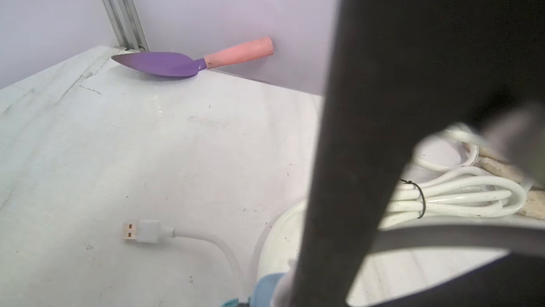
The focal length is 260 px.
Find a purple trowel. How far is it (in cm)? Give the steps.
Pixel: (165, 64)
Endpoints: (132, 68), (273, 51)
Apparent size = sqrt((273 - 132)^2 + (68 - 51)^2) = 142 px
Actual size: about 19.8 cm
Distance = focal length * actual size / apparent size = 260 * 19.8 / 142 = 36.3 cm
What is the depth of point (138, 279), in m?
0.175
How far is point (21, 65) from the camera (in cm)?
33.5
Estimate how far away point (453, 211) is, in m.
0.218
